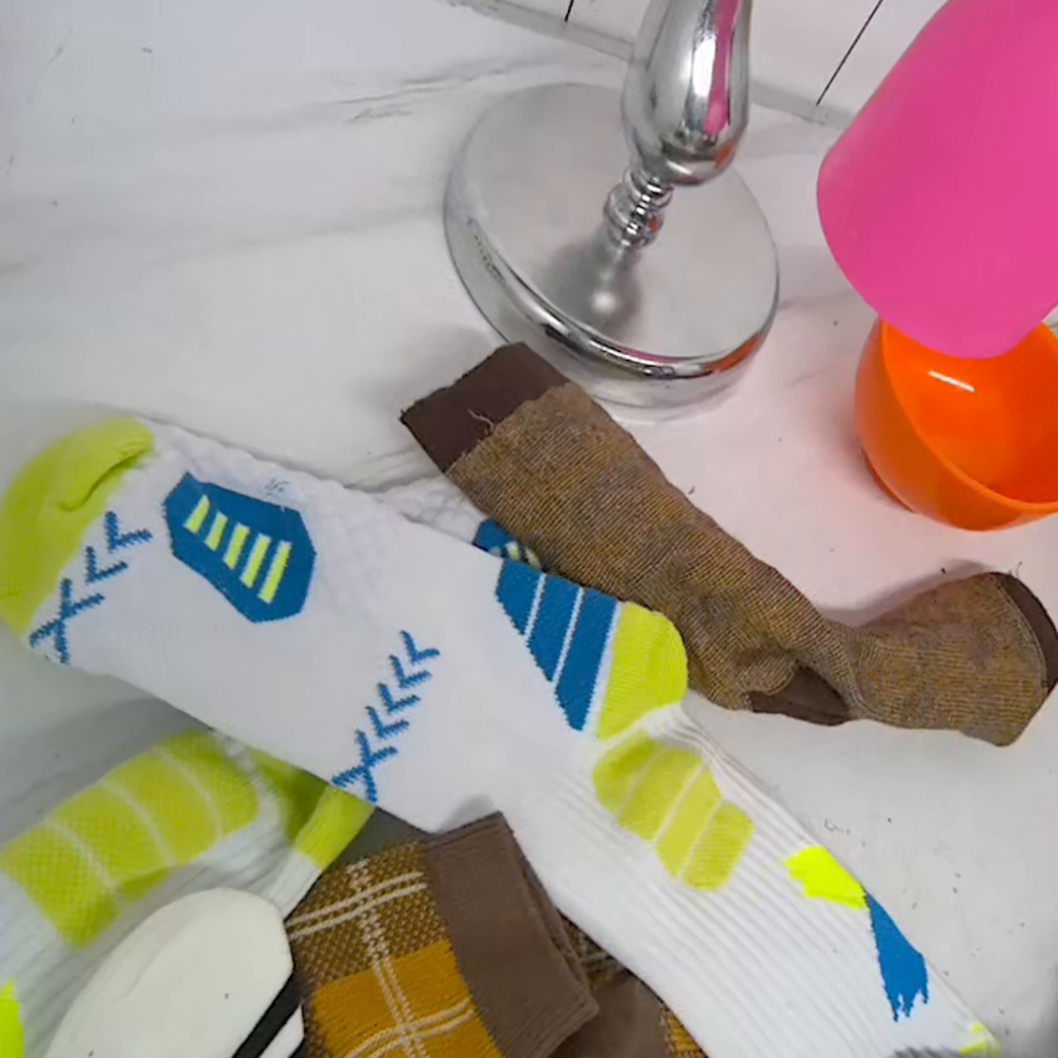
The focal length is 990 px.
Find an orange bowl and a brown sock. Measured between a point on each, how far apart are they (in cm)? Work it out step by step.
Orange bowl: pixel (1022, 451), depth: about 43.9 cm
Brown sock: pixel (954, 659), depth: about 37.7 cm
Gap in the image plane: about 9.5 cm
Depth gap = 43.9 - 37.7 = 6.2 cm
Straight-line distance = sqrt(gap in the image plane^2 + depth gap^2) = sqrt(9.5^2 + 6.2^2) = 11.3 cm
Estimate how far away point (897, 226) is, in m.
0.272
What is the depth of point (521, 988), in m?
0.259
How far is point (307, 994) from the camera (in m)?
0.257
